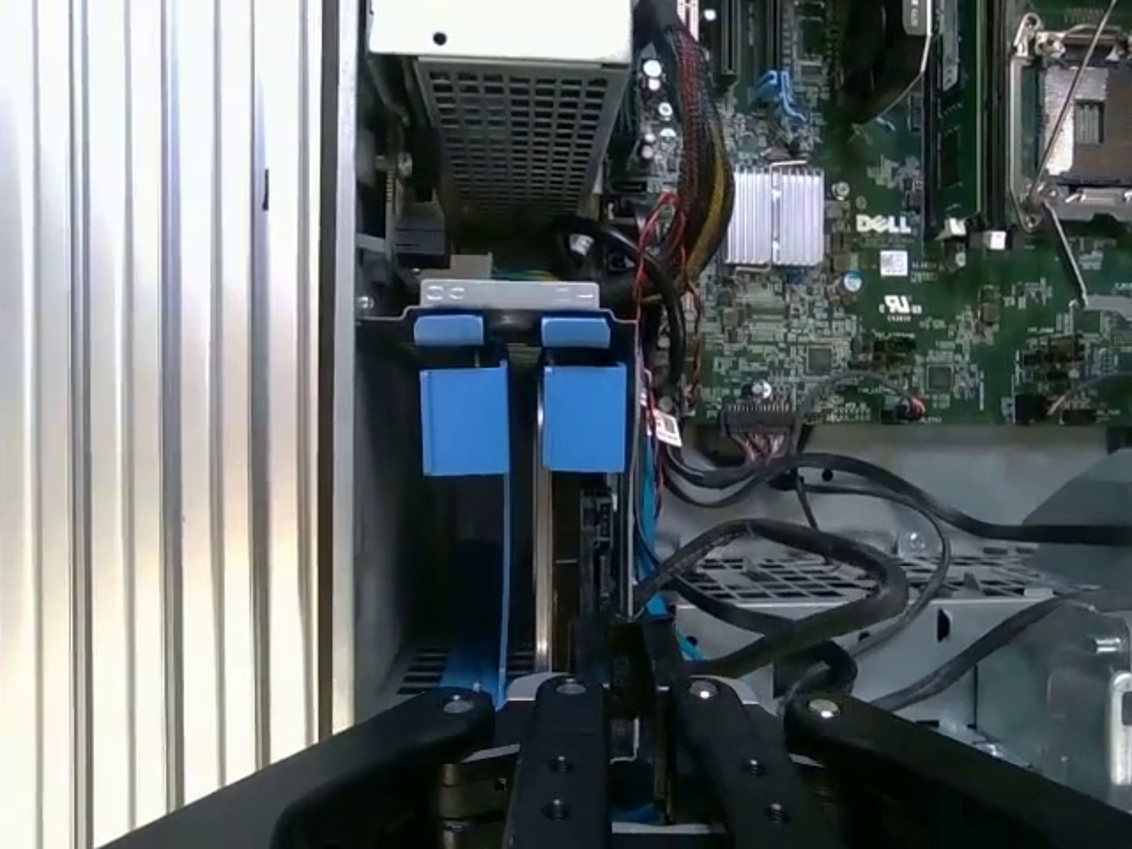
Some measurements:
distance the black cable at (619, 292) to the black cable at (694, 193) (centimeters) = 4.4
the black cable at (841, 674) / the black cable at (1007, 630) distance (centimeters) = 5.3
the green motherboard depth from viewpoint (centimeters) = 32.2
